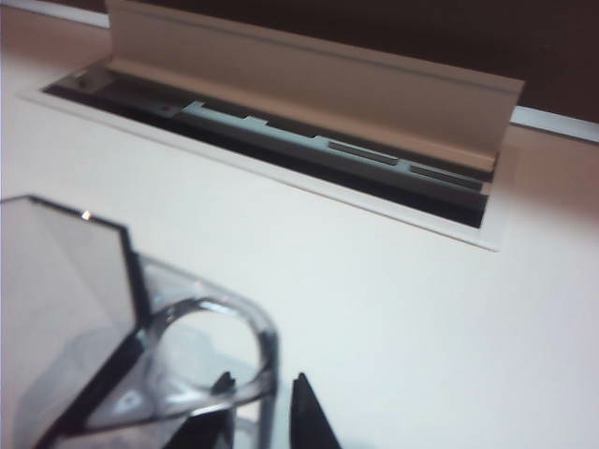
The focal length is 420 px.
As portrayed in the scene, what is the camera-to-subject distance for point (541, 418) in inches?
6.92

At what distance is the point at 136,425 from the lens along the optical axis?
0.560ft

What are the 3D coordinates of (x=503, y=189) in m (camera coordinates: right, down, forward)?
(0.133, -0.023, 0.286)

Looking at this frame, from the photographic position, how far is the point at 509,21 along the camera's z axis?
289 mm

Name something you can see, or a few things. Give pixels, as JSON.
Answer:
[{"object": "water cup", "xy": [89, 310]}]

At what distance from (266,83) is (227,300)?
0.709ft

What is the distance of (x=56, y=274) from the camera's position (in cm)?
22.5

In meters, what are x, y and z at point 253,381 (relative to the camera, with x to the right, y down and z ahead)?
(-0.022, 0.069, 0.185)

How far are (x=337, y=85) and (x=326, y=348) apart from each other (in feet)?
0.71

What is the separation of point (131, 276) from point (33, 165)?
136 millimetres

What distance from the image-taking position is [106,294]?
0.711ft

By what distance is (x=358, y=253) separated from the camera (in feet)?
0.79

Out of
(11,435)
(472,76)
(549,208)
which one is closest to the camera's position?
(11,435)

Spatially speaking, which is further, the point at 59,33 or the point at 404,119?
the point at 59,33

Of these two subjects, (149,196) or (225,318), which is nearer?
(225,318)

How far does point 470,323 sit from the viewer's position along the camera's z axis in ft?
0.69

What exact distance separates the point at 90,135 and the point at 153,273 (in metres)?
0.16

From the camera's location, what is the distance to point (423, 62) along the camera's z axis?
0.30 metres
